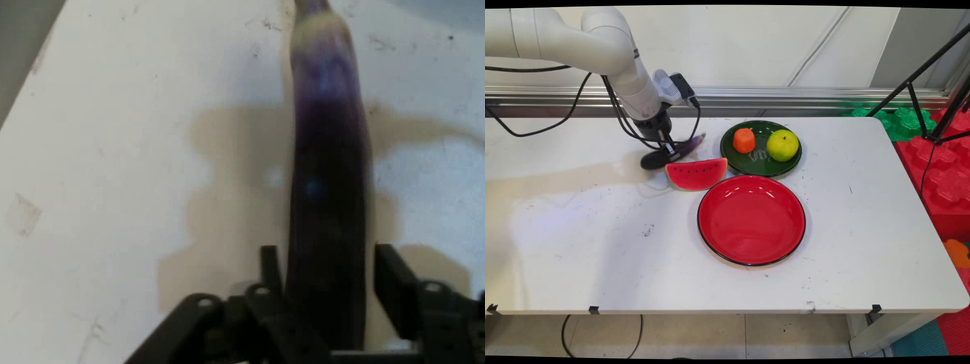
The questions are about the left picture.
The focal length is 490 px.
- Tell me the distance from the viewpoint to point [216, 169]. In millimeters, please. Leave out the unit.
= 252
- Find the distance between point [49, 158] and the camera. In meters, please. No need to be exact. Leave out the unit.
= 0.27
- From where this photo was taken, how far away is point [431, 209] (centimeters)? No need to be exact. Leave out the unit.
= 23
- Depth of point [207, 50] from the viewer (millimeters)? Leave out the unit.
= 253
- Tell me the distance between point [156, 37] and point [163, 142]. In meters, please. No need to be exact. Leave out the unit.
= 0.06
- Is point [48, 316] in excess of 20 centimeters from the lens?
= yes
